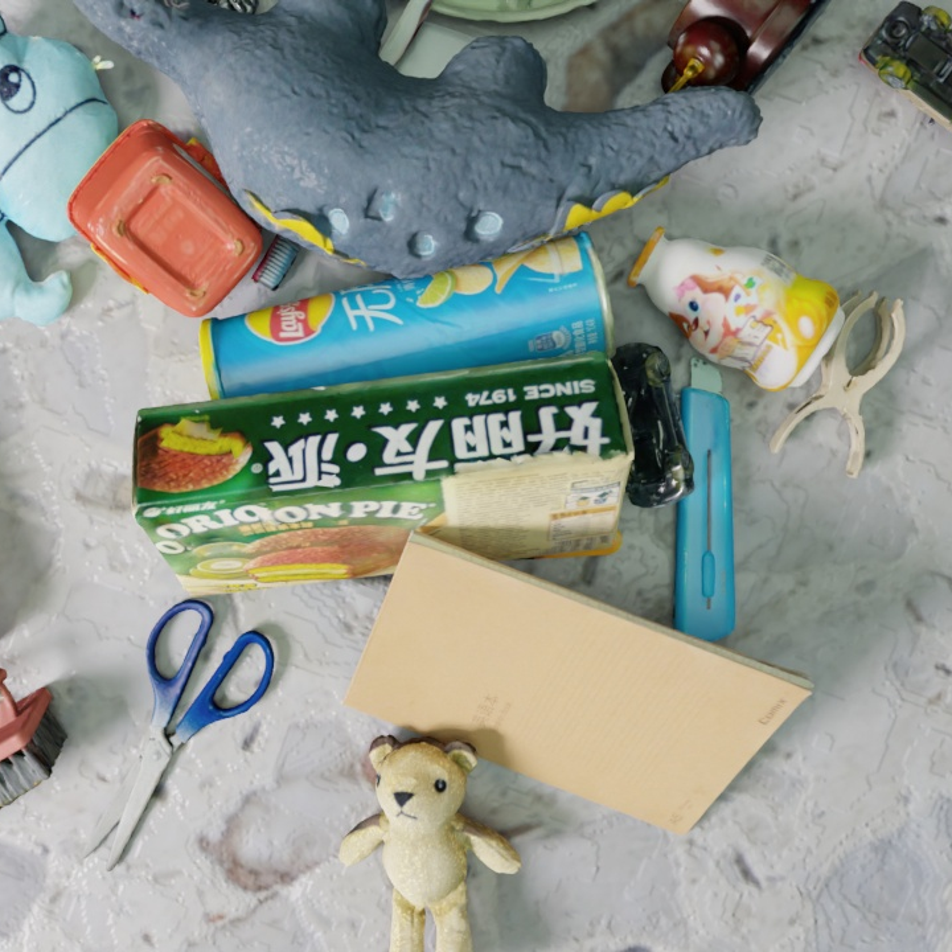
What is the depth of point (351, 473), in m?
0.59
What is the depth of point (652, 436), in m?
0.64
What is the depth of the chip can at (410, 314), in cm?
64.7
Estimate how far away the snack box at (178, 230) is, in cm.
63.3
